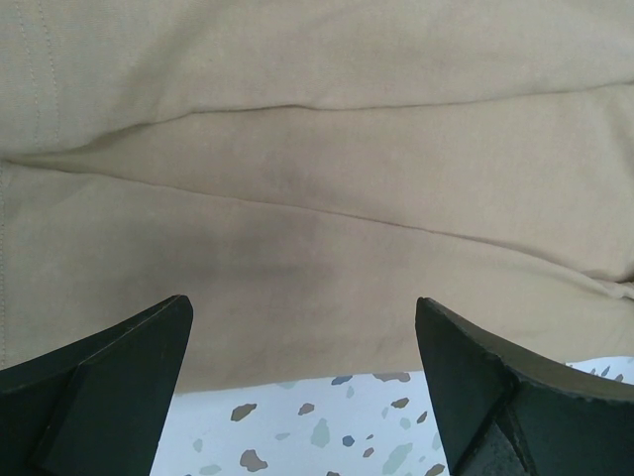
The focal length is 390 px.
the point at (558, 210) z distance from camera (cm): 26.1
sensor-to-point at (165, 95) distance (cm): 16.4
farther from viewpoint the point at (522, 276) vs the point at (237, 279): point at (522, 276)
Euclidean the point at (558, 210)–the point at (210, 242) (cm): 22.9
the point at (39, 420) depth (cm): 6.8
the point at (28, 198) distance from lens (cm): 15.4
the point at (210, 242) z-depth (cm): 18.6
